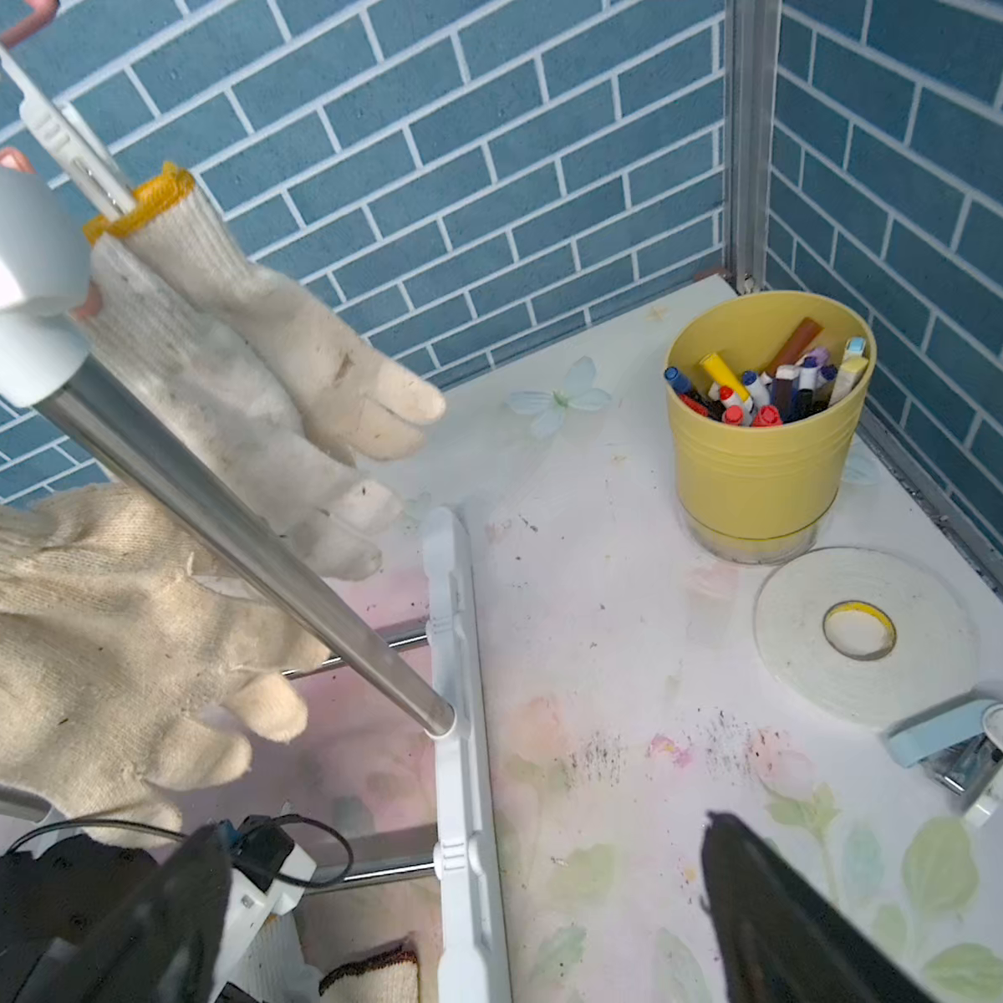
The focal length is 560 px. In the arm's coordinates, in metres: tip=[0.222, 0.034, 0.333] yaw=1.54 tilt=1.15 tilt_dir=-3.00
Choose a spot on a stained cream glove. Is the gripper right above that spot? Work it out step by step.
Stained cream glove: at (39, 635)
Spot straight below the gripper: (648, 943)
Gap right in the image ≈ -0.186 m
Gap up in the image ≈ 0.080 m
Image right, in the arm's axes = (cos(yaw), sin(yaw)) = (cos(1.54), sin(1.54)) = (0.031, 1.000)
Image up, in the arm's axes = (-sin(yaw), cos(yaw)) = (-1.000, 0.031)
Move = gap right × image right + gap up × image up = -0.186 × (0.031, 1.000) + 0.080 × (-1.000, 0.031) = (-0.086, -0.184) m
Goal = tip + move = (0.222, 0.034) + (-0.086, -0.184) = (0.136, -0.150) m
Length of the move = √((-0.086)² + (-0.184)²) = 0.203 m
Lined up (within 0.02 m)? 0.203 ≥ 0.02, so no
